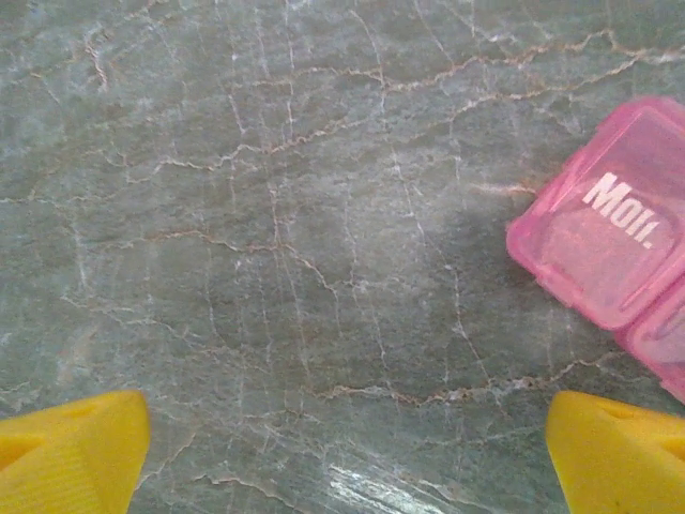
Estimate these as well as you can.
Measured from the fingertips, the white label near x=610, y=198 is 7 cm away.
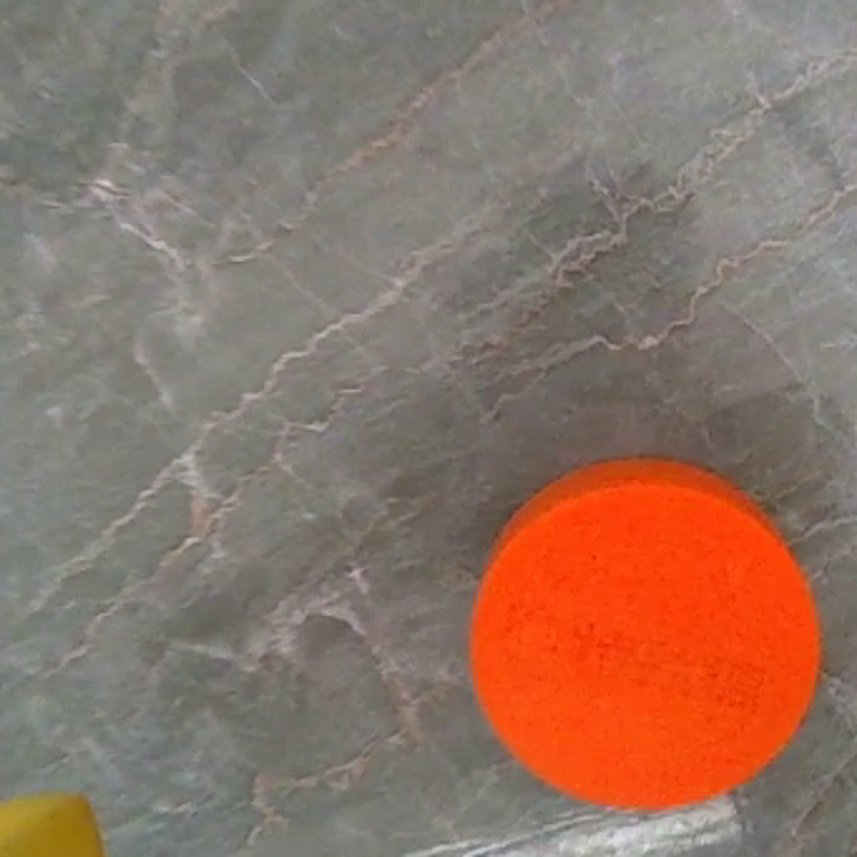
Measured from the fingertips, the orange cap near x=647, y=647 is 5 cm away.
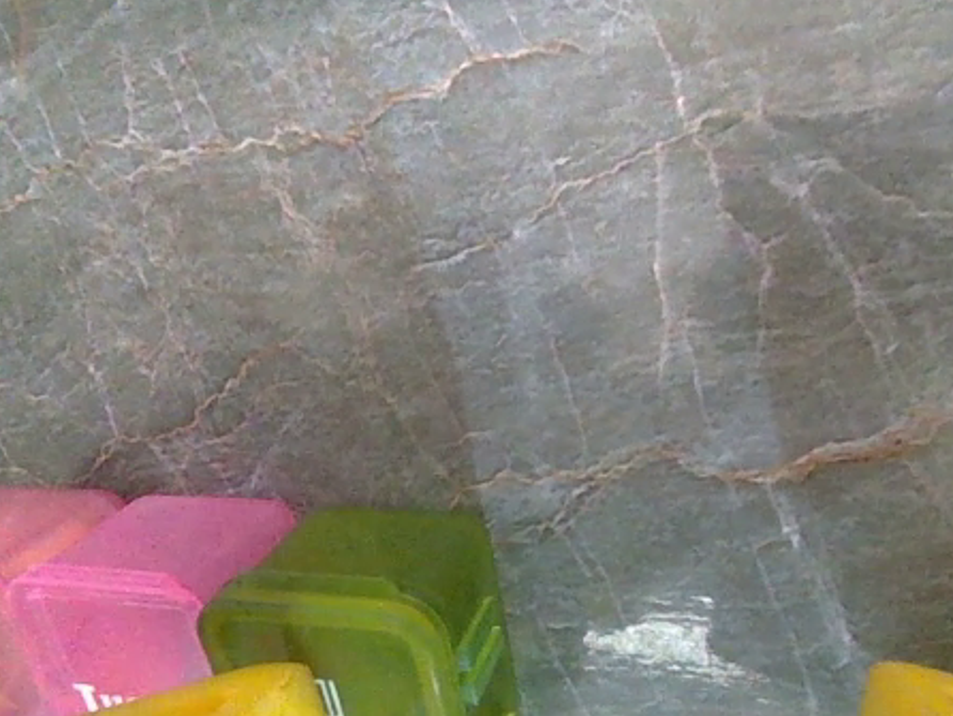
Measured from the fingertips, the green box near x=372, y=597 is 3 cm away.
